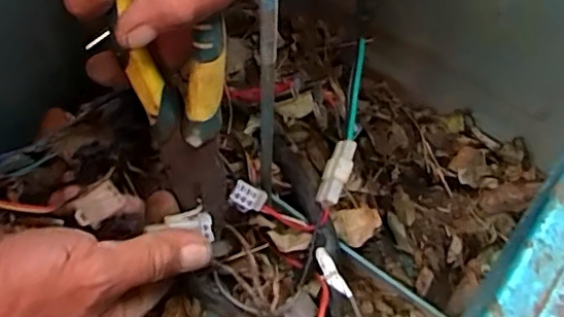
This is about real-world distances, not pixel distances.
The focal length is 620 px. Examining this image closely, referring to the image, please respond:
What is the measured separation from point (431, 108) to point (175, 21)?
26.3 cm

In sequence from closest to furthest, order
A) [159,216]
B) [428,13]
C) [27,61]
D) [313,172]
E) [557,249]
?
[557,249] → [159,216] → [27,61] → [428,13] → [313,172]

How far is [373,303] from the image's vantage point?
1.319ft

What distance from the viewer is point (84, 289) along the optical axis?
0.28m

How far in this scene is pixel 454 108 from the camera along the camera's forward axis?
0.46 m

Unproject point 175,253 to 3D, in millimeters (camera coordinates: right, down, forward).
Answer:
(-52, 46, 315)

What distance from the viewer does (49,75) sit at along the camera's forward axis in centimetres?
39.6

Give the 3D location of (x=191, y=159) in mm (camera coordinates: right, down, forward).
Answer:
(-47, 0, 328)

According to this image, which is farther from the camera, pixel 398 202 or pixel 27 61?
pixel 398 202

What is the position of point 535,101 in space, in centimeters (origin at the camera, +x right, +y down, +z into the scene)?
(16.2, -3.7, 39.3)

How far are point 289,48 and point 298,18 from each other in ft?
0.09

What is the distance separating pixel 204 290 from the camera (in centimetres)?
37.1

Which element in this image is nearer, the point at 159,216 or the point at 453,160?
the point at 159,216

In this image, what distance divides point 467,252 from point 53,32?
30.7 centimetres

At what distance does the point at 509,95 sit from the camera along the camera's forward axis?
40.6 cm

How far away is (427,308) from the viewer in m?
0.38

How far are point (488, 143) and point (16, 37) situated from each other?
325mm

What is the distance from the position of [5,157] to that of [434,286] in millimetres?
289

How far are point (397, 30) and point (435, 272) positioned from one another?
17.2 cm

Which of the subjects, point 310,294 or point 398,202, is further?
point 398,202

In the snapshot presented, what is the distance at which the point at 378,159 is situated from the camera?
0.48 meters

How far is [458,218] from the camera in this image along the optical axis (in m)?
0.45

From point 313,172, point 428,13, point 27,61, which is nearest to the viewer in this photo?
point 27,61
